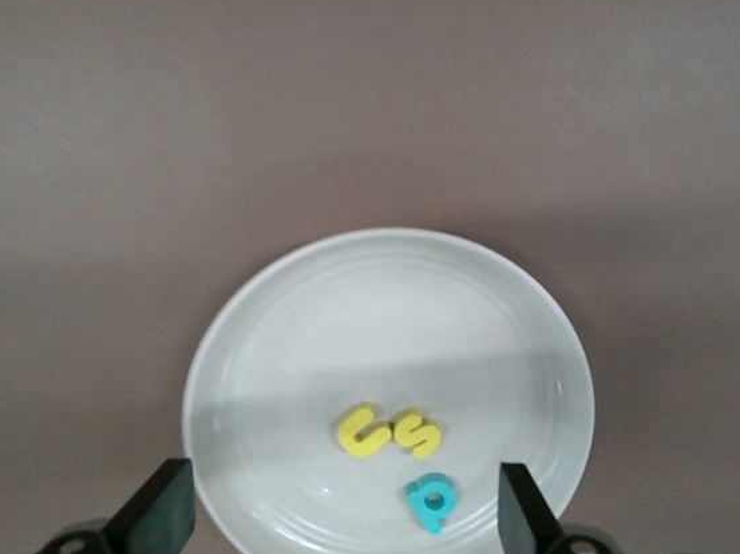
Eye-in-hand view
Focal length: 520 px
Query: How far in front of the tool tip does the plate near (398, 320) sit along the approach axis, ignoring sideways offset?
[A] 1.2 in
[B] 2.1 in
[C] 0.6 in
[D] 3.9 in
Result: D
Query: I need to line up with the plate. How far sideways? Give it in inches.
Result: 0.7 in to the right
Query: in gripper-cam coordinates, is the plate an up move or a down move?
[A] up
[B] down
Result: A
